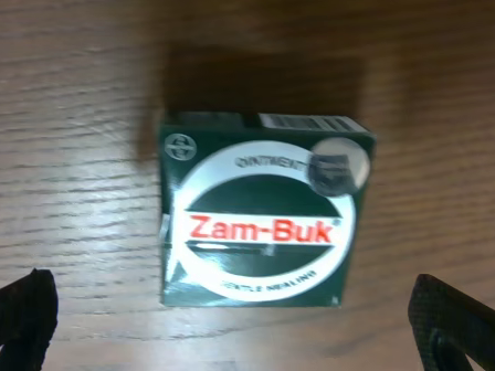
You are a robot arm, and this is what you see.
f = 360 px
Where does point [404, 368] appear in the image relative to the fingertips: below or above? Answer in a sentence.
Point [404, 368] appears below the fingertips in the image.

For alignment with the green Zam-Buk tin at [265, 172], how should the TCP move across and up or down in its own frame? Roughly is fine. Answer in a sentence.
To center the green Zam-Buk tin at [265, 172] on the tool axis, the gripper moves 0.01 m to the right and 0.03 m up.

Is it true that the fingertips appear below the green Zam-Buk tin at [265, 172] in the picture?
Yes.

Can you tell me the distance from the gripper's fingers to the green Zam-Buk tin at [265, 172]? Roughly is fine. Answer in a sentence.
The gap from the gripper tips to the green Zam-Buk tin at [265, 172] is around 0.04 m.

